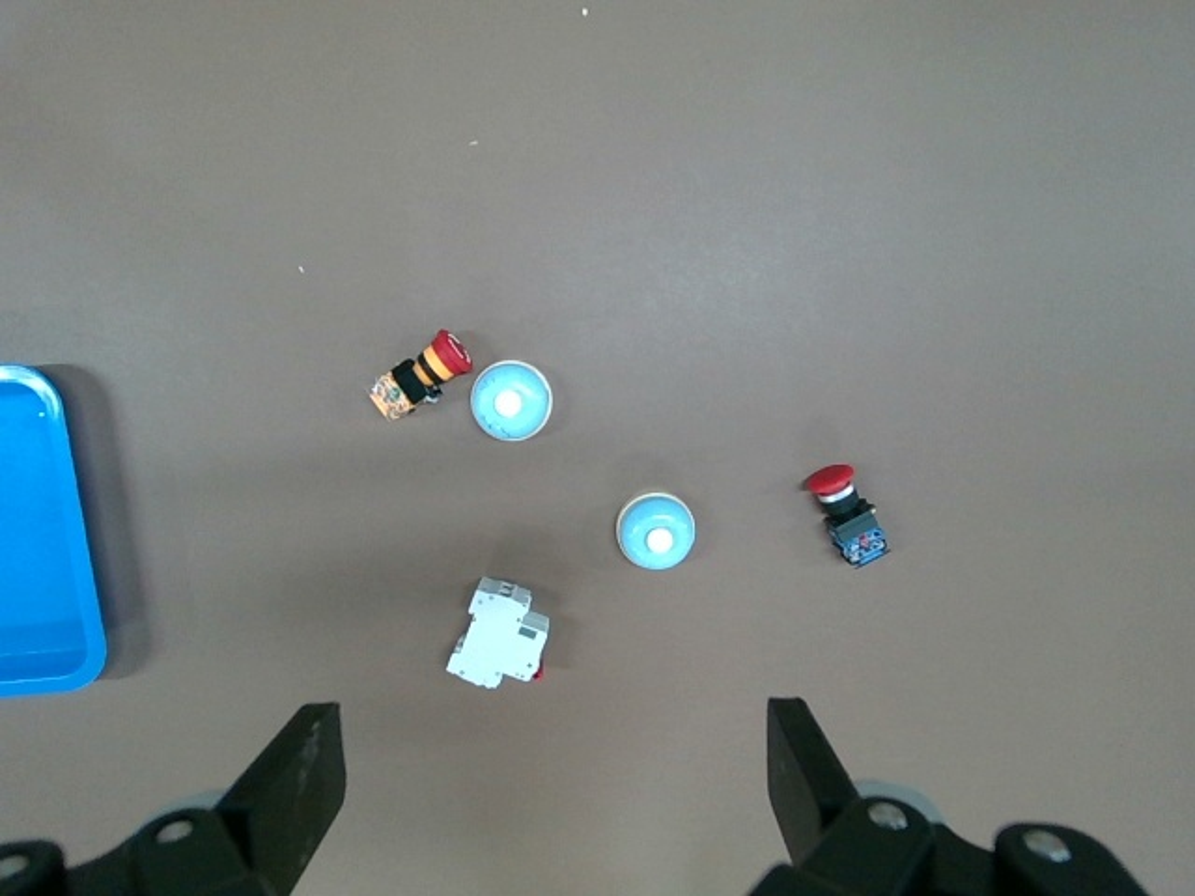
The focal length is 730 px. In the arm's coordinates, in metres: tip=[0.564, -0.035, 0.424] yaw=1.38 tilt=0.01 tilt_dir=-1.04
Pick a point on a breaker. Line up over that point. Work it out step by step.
Breaker: pixel (497, 633)
Going straight down, the gripper lands at: (588, 459)
Gap right in the image ≈ -0.073 m
Gap up in the image ≈ -0.133 m
Image right, in the arm's axes = (cos(yaw), sin(yaw)) = (cos(1.38), sin(1.38)) = (0.190, 0.982)
Image up, in the arm's axes = (-sin(yaw), cos(yaw)) = (-0.982, 0.190)
Move = gap right * image right + gap up * image up = -0.073 * (0.190, 0.982) + (-0.133) * (-0.982, 0.190) = (0.117, -0.097) m
New position = tip + move = (0.564, -0.035) + (0.117, -0.097) = (0.681, -0.132) m
Length of the move = sqrt(0.117^2 + (-0.097)^2) = 0.152 m
Lined up before moving (within 0.02 m)? 0.152 >= 0.02, so no
